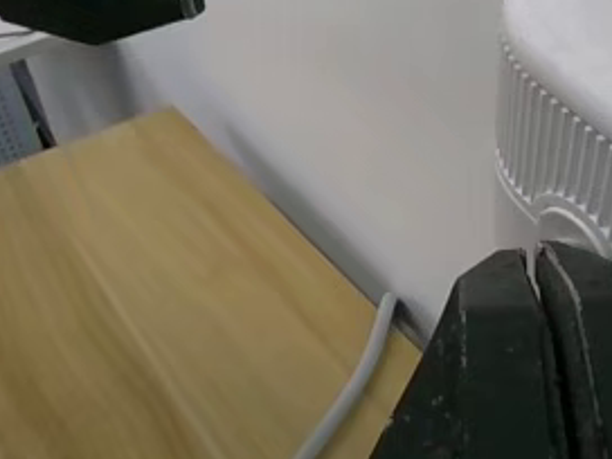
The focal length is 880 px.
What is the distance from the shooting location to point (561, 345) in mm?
75

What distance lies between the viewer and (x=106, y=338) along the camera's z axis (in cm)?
45.2

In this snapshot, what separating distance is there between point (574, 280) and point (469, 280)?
1.0 centimetres

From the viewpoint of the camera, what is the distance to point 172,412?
0.406 meters

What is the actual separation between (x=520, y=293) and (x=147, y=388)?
0.357m

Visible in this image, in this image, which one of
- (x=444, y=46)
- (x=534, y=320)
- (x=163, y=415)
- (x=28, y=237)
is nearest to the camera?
(x=534, y=320)

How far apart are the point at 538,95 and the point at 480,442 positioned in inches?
1.85

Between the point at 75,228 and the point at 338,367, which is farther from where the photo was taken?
the point at 75,228

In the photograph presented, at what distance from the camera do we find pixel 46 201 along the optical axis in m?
0.564

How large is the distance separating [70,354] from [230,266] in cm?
8.9

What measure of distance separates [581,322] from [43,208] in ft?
1.699

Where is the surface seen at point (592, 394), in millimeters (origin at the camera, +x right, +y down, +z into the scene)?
(22, 13, 66)

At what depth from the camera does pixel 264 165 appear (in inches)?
21.98

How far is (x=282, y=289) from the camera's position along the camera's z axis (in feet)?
1.507

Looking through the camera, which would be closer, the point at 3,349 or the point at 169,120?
the point at 3,349

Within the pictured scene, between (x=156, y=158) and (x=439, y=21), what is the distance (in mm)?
322

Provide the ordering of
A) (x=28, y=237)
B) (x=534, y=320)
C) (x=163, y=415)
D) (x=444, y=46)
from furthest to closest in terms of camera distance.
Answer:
(x=28, y=237), (x=163, y=415), (x=444, y=46), (x=534, y=320)

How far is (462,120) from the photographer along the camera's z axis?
31.2cm

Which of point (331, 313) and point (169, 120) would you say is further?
point (169, 120)

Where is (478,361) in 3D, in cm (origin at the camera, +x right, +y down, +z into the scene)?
(1.4, 1.1, 7.1)

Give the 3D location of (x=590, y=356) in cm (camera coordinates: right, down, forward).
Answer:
(2.3, 1.1, 7.0)

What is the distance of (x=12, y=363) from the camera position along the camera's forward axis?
1.481 feet

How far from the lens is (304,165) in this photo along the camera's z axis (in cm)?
49.2
